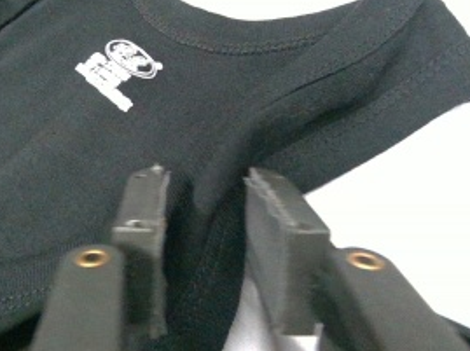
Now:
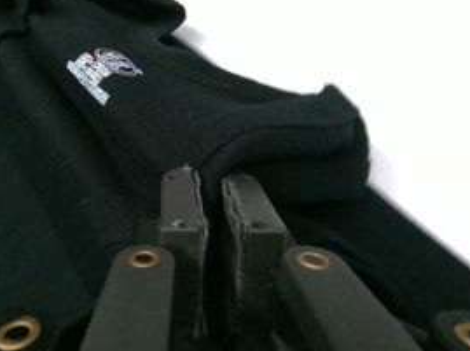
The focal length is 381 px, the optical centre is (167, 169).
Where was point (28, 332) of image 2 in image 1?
on the gripper
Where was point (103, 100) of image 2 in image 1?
moved
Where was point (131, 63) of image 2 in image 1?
moved
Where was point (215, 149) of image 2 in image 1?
moved
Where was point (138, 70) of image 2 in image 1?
moved
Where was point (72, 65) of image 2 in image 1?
moved
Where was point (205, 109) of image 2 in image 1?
moved
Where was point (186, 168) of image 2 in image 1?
moved
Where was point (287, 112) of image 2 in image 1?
moved
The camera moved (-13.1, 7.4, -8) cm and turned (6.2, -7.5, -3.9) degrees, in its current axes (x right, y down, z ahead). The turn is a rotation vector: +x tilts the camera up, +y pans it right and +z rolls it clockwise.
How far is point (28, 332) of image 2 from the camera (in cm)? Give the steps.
In image 1: it moves with the camera, so can't triangulate
Estimated depth ≈ 5.6 cm
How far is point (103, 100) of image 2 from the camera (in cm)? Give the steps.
In image 1: it moved, so can't triangulate
Estimated depth ≈ 13.4 cm
